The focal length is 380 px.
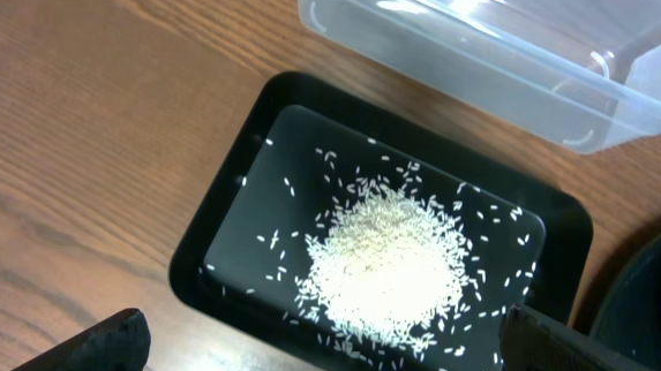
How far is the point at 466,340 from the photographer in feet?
0.96

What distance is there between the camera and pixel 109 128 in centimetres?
30.5

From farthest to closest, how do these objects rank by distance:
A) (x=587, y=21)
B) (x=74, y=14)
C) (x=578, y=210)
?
(x=587, y=21)
(x=74, y=14)
(x=578, y=210)

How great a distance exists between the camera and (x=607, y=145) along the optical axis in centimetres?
31.0

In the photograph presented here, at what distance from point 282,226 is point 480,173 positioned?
0.17m

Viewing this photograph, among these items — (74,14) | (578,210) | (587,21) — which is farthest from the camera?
(587,21)

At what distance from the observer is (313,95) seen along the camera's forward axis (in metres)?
0.30

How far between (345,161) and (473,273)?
13.8 cm

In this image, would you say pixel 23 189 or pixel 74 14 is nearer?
pixel 23 189

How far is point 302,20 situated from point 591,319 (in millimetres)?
352

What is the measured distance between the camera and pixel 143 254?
0.938 ft

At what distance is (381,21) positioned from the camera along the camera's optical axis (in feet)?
0.92

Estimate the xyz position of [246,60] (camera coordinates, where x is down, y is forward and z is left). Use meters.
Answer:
(-0.109, 0.328, 0.074)

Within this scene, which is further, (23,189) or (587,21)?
(587,21)

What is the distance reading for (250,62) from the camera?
32.8cm

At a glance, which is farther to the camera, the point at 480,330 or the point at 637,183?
the point at 637,183

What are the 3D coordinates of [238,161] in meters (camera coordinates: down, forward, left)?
(-0.019, 0.294, 0.073)

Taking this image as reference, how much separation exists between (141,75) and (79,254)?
154mm

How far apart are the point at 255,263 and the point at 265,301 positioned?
30 millimetres

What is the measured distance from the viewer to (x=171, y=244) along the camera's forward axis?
0.949 feet

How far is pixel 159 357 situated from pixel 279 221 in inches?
5.27

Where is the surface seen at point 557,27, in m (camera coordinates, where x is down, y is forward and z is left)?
(-0.152, 0.361, -0.217)

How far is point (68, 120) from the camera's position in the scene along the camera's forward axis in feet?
1.00
